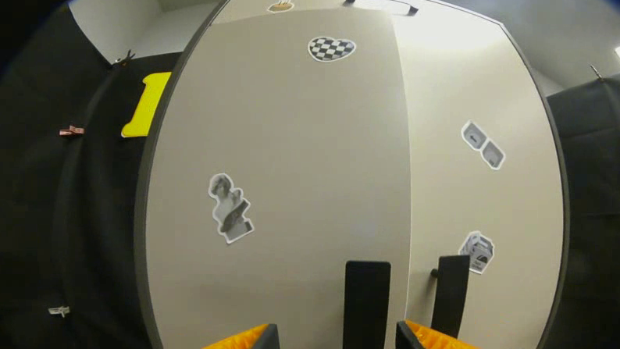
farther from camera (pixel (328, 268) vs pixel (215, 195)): pixel (215, 195)
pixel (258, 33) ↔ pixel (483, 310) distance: 45 cm
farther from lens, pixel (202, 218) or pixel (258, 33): pixel (258, 33)
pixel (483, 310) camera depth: 18 cm
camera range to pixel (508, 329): 17 cm
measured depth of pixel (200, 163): 22 cm
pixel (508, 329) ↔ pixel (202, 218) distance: 37 cm
